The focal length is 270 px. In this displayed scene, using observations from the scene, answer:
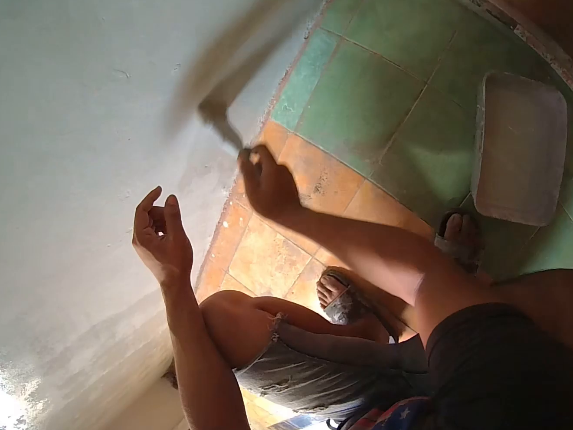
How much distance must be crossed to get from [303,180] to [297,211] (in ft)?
0.789

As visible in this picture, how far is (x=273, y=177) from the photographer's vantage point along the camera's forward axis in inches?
16.23

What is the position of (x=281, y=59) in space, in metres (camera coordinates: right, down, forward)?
(-0.011, -0.324, 0.488)

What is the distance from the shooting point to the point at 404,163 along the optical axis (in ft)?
1.676

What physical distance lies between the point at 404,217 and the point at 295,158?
0.925 feet

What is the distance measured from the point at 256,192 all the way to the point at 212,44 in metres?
0.240

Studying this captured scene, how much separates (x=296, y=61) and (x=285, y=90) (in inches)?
2.96

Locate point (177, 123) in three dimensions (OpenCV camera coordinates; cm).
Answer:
(-16.9, -14.5, 37.5)

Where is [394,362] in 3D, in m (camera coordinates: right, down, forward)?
(0.198, 0.267, 0.403)

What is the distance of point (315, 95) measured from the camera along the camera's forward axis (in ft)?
1.787

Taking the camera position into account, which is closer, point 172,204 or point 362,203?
point 172,204

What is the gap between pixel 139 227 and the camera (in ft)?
1.093

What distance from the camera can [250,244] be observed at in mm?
769

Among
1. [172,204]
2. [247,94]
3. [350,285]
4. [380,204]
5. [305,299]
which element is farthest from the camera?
[305,299]

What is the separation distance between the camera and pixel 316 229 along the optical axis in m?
0.390

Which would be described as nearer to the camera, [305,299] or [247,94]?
[247,94]

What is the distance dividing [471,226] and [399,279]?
28.5 cm

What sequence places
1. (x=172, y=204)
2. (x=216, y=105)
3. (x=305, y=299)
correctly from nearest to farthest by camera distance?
(x=172, y=204) < (x=216, y=105) < (x=305, y=299)

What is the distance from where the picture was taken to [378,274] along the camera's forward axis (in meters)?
0.335

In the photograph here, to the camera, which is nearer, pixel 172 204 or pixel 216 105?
pixel 172 204

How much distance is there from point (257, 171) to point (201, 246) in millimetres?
466

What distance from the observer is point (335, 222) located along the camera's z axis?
36.8cm

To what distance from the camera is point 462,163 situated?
45.2cm
